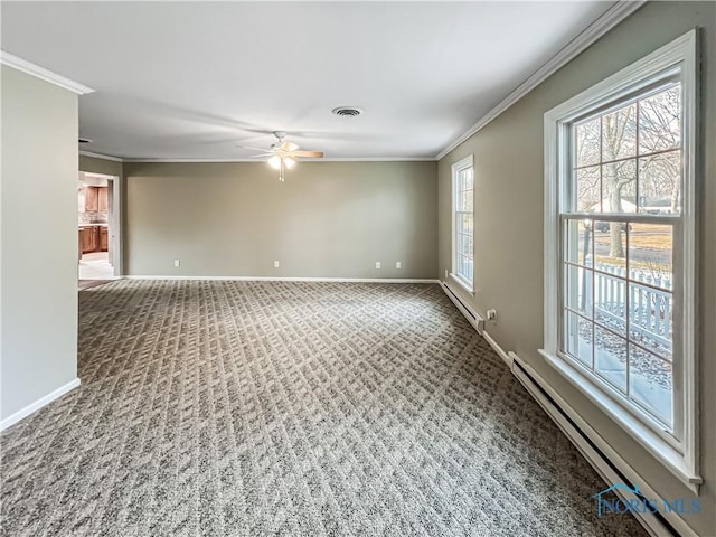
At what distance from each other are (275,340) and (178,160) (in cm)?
543

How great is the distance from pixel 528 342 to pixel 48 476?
321 cm

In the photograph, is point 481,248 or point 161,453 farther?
point 481,248

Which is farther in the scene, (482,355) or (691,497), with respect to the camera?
(482,355)

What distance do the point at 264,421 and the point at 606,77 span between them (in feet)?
9.31

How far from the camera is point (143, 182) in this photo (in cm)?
816

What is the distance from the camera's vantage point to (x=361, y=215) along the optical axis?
7965 mm

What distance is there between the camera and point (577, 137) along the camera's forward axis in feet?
8.64

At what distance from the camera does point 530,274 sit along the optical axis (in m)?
3.19

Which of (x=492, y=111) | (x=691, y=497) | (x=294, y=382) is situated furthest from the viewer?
(x=492, y=111)

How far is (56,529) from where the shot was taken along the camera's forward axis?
5.62 feet

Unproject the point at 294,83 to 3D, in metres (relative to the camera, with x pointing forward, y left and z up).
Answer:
(3.25, 0.51, 1.50)

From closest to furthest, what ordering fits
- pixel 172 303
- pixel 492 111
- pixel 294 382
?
pixel 294 382, pixel 492 111, pixel 172 303

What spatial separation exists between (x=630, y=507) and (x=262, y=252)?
7.20 metres

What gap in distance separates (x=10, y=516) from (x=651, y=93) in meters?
3.51

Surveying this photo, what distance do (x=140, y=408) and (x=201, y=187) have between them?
240 inches

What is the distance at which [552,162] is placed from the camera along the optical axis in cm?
277

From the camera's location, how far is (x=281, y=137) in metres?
5.23

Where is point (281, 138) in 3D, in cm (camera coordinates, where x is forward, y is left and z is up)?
(526, 100, 171)

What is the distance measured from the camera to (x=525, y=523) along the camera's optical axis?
1.75 m

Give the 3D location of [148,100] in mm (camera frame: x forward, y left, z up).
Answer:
(3758, 1964, 1577)

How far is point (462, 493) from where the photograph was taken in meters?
1.95

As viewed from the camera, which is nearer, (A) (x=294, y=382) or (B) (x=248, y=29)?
(B) (x=248, y=29)
